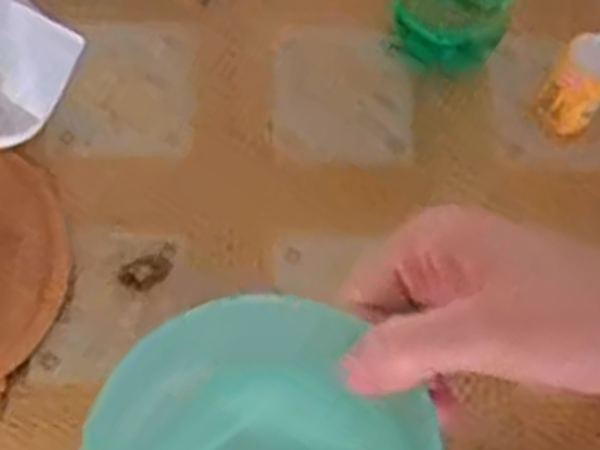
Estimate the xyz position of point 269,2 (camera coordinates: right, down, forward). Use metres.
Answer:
(-0.017, -0.125, 0.638)

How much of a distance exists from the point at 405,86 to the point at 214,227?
0.435 ft

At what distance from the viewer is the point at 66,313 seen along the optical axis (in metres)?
0.560

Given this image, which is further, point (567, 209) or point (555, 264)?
point (567, 209)

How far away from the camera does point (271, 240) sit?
0.584m

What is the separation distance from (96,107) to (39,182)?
0.062 m

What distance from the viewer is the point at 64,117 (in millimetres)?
596

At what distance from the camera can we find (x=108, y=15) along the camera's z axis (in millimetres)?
629

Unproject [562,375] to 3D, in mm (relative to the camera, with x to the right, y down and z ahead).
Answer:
(82, 47, 348)

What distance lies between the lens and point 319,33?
63.0 centimetres

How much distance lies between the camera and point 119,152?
23.35 inches

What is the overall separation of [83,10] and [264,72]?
10.9cm

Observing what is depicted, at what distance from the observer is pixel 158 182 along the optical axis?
23.18 inches

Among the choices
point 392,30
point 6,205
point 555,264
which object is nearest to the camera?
point 555,264

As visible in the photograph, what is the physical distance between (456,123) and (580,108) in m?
0.065

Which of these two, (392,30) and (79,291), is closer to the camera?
(79,291)

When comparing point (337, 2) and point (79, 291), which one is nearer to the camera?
point (79, 291)

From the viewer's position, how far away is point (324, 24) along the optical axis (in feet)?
2.075

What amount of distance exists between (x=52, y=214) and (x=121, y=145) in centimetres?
6.0

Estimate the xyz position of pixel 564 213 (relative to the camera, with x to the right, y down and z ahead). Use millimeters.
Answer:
(140, -6, 598)

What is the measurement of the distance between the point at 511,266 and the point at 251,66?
291 mm

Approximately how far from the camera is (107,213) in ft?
1.898

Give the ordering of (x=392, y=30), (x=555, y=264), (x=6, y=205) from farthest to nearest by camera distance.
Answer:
1. (x=392, y=30)
2. (x=6, y=205)
3. (x=555, y=264)
